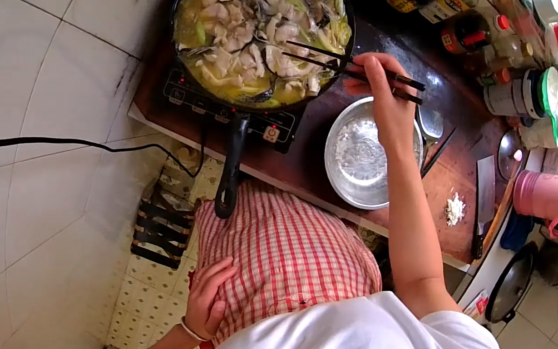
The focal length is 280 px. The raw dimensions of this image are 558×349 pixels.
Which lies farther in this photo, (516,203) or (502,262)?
(502,262)

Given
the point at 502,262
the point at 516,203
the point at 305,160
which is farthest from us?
the point at 502,262

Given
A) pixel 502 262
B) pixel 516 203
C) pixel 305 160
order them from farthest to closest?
pixel 502 262
pixel 516 203
pixel 305 160

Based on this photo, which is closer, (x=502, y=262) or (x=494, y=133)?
(x=494, y=133)

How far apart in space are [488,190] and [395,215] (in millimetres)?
573

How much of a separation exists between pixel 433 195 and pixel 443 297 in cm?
44.5

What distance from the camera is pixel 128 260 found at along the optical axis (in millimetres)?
1315

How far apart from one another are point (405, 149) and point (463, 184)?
52.0 cm

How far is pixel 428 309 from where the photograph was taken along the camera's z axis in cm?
28.0

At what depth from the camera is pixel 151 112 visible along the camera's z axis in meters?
0.556

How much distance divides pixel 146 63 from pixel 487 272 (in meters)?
1.240

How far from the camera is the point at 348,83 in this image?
1.131 ft

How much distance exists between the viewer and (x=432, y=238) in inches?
13.43

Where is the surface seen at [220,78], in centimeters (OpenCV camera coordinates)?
(-9.3, -15.4, 42.4)

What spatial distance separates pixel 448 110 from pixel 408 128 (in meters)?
0.445

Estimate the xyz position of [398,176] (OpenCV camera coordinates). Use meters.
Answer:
(0.152, 0.004, 0.331)

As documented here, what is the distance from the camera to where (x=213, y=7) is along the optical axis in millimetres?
397

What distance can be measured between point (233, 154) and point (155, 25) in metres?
0.338

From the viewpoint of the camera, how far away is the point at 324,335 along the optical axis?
8.87 inches

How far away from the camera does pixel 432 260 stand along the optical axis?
1.128 feet

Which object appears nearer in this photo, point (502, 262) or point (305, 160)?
point (305, 160)

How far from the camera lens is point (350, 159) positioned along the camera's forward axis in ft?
2.024

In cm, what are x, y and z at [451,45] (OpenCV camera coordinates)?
(43.8, -31.3, 54.4)
